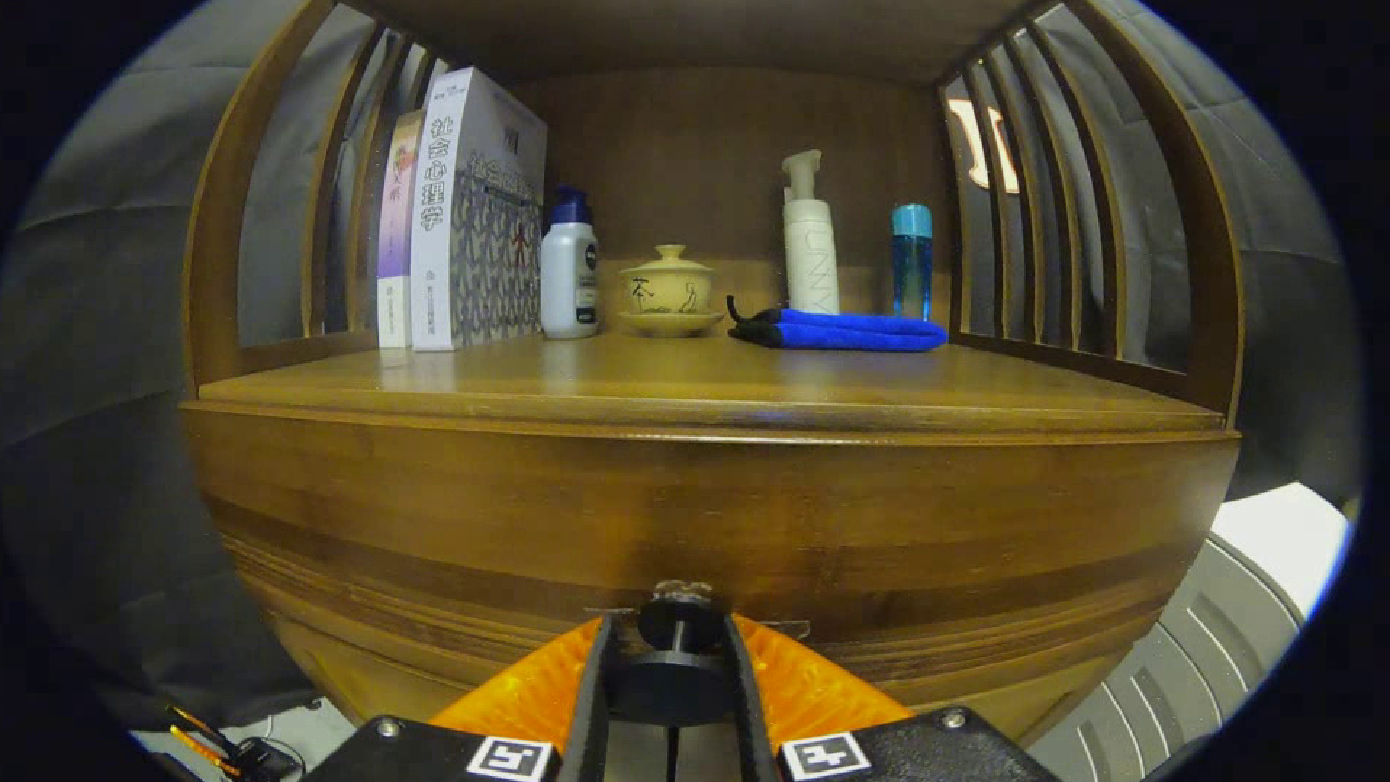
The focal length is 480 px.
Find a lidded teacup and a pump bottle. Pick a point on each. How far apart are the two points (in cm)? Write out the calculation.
Lidded teacup: at (668, 287), depth ~ 34.3 cm
Pump bottle: at (810, 243), depth ~ 35.6 cm
Gap in the image plane ~ 13.0 cm
Depth gap = 35.6 - 34.3 = 1.3 cm
Distance = sqrt(gap in the image plane**2 + depth gap**2) = sqrt(13.0**2 + 1.3**2) = 13.1 cm
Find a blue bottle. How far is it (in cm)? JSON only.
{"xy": [913, 261], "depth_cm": 34.2}
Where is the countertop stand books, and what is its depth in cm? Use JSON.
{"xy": [457, 224], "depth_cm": 26.8}
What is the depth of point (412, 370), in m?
0.195
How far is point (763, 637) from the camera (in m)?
0.122
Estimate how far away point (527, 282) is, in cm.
38.9
